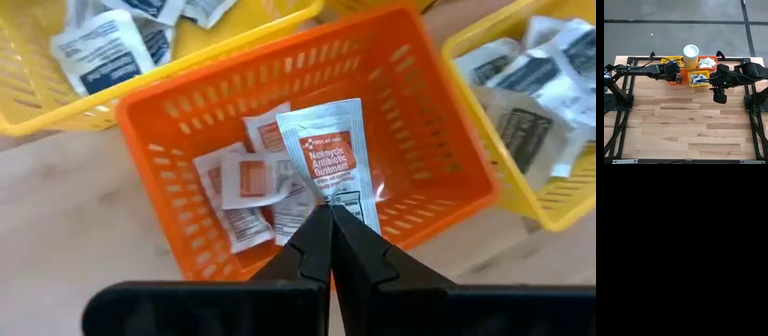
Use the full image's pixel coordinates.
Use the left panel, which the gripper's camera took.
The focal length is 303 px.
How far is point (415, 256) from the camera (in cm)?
19.9
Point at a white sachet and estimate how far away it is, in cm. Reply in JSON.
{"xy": [325, 154], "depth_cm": 10.8}
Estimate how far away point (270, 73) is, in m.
0.16
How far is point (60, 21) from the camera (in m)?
0.17
